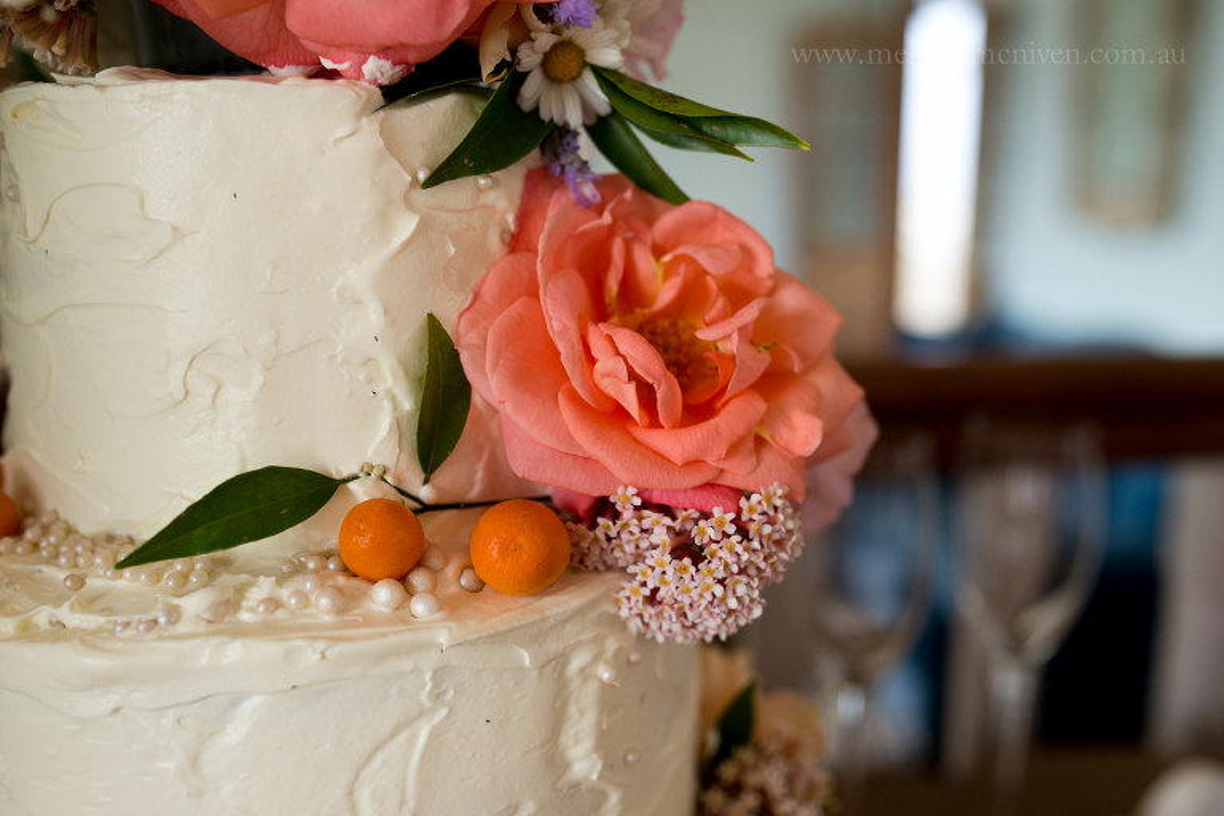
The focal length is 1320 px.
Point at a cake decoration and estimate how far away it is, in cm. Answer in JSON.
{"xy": [520, 547], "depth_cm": 30.5}
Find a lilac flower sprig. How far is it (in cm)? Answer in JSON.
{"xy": [690, 561], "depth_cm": 31.6}
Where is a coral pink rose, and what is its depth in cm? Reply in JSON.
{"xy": [654, 351], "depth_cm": 31.2}
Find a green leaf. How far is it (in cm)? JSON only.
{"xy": [239, 512], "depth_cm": 30.1}
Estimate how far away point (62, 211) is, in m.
0.31
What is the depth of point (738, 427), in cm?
31.6
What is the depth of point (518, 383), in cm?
31.1
